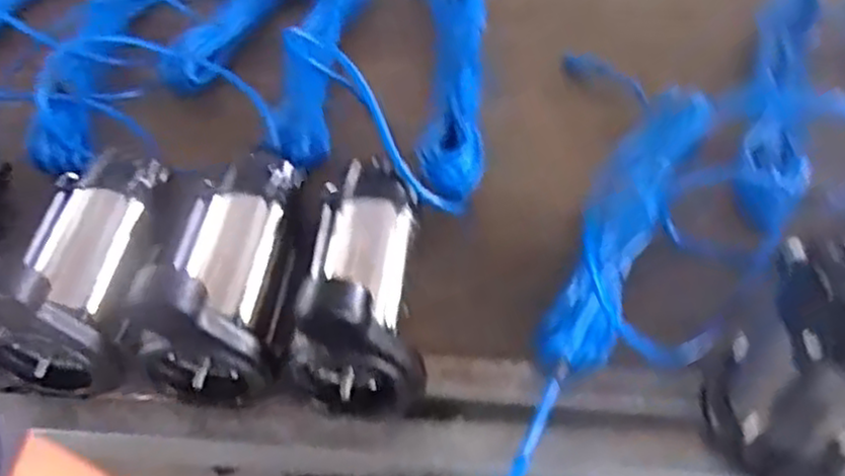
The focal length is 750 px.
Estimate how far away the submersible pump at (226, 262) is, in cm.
68.3
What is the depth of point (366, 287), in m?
0.62
